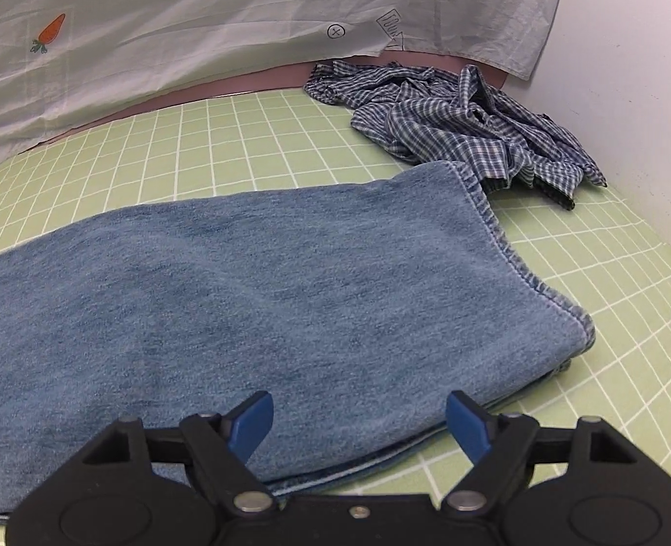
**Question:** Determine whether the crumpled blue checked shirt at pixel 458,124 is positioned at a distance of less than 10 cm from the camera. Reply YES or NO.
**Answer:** NO

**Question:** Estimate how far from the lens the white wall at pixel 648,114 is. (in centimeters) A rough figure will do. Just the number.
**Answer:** 35

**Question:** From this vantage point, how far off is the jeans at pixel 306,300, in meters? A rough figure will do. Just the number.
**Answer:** 0.23

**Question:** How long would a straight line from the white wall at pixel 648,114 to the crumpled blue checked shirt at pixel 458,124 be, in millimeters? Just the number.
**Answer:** 339

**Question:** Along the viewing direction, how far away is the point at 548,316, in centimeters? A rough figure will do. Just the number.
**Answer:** 20

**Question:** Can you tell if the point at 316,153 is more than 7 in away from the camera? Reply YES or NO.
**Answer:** YES

